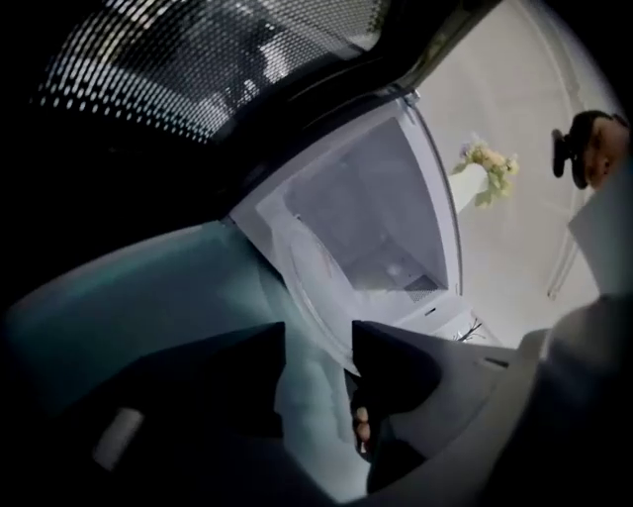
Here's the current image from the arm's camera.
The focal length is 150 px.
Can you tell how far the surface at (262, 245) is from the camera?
0.163 meters
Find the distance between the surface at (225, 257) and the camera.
0.126 meters
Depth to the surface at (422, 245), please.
0.240 meters
